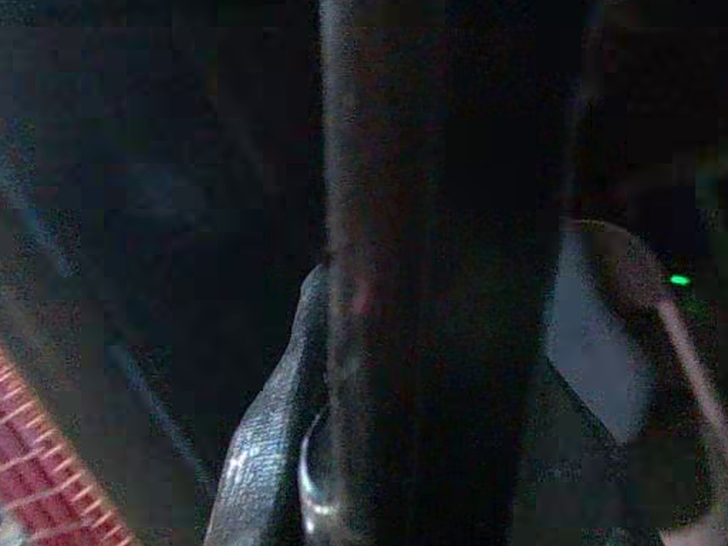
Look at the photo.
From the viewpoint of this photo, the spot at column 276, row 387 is 7 cm away.
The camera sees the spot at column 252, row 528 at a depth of 6 cm.
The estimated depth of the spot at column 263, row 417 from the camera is 7 cm.
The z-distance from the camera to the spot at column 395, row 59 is 5 cm.
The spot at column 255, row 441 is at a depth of 7 cm.
